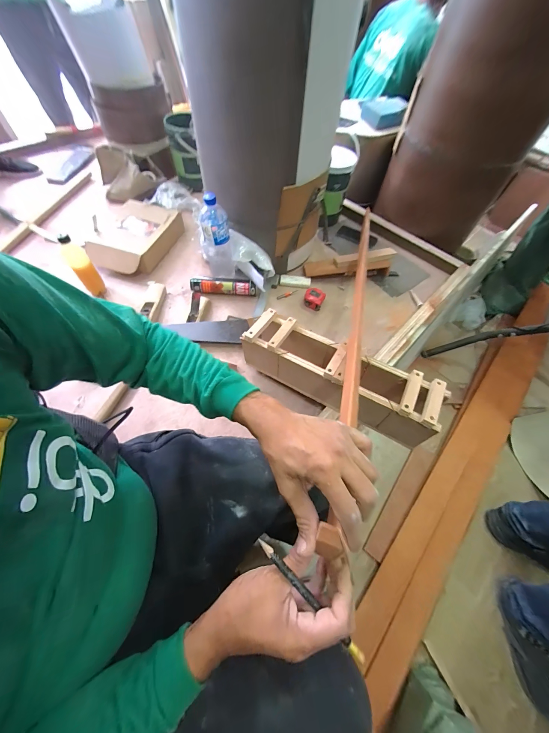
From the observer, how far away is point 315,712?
29.4cm

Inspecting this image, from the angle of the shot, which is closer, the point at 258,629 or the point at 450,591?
the point at 258,629

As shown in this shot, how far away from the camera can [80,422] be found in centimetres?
39.9

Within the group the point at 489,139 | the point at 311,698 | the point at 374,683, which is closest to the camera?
the point at 311,698

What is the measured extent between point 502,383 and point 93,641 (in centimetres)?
138.6

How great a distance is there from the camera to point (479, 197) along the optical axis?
2.796 ft

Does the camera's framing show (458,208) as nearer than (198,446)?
No

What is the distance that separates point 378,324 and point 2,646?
0.881 m

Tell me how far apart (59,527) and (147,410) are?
414 mm

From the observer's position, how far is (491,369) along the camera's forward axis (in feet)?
3.524

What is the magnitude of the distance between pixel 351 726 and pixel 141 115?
1579 millimetres

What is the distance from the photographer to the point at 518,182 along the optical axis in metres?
1.447

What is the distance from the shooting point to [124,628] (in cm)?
30.6

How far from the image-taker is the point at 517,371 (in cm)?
105.8

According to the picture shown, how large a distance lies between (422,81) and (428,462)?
47.37 inches

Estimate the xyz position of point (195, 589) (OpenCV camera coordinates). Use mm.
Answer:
(-109, 307, 355)

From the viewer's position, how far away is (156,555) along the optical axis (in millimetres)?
370

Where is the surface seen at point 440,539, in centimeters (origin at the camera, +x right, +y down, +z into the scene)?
(50.4, 52.7, 78.2)

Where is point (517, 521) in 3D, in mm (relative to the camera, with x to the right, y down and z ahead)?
(727, 465, 771)

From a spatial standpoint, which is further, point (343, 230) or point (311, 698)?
point (343, 230)

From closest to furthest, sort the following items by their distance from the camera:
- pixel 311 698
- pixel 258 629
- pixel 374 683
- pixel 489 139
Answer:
pixel 258 629 < pixel 311 698 < pixel 374 683 < pixel 489 139

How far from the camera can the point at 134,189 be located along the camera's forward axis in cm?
98.1

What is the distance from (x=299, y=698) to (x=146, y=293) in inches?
37.52
